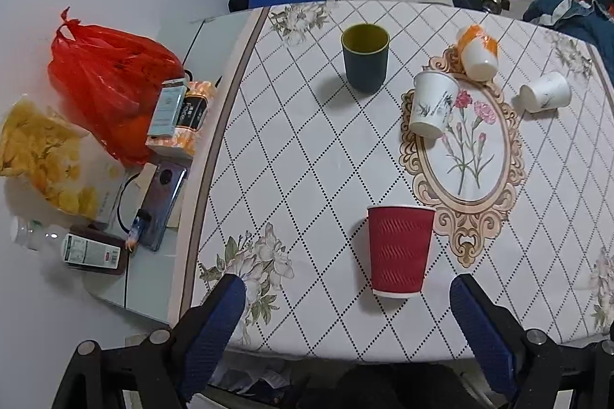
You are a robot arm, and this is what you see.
In image terms, the vertical direction the red paper cup @ (x=400, y=232) must move to reach the red bag @ (x=111, y=74) is up.
With the red bag @ (x=111, y=74) as the reference, the dark cup @ (x=363, y=41) lies to the right in the picture.
If the red paper cup @ (x=400, y=232) were picked up and set down at the red bag @ (x=111, y=74), it would have traveled across the image to the left.
Considering only the image's vertical axis, the way the red paper cup @ (x=400, y=232) lies from the dark cup @ (x=363, y=41) is down.
